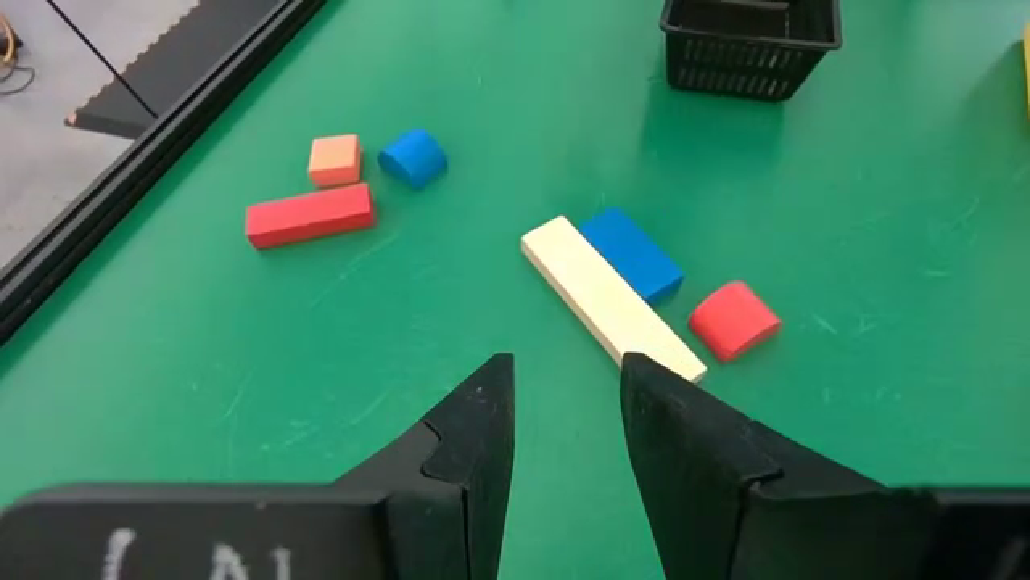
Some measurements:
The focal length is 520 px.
> How wide must the gripper open to fit around the red block at (734, 321)? Use centimeters.
roughly 3.4 centimetres
> Let me know the depth of the blue block at (613, 234). Use centimeters.
roughly 29.5 centimetres
> Quick question, how long is the blue block at (613, 234)? Use centimeters.
roughly 6.2 centimetres
> distance from camera to the red block at (734, 321)? Use centimeters.
roughly 25.7 centimetres
